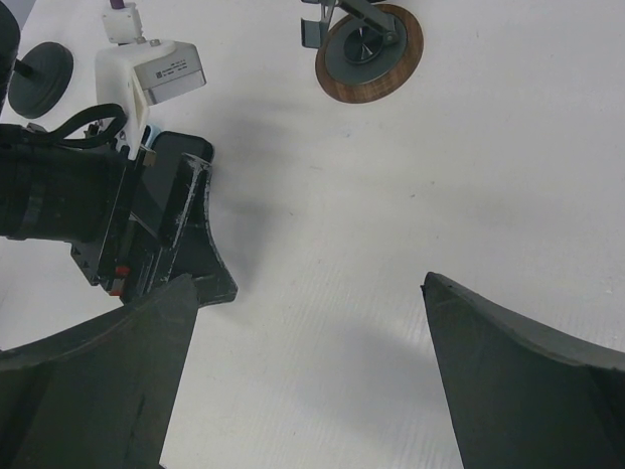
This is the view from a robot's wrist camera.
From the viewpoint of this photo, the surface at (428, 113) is 30 centimeters away.
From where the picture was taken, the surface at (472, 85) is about 29 centimeters away.
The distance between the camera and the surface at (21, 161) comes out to 20 centimeters.
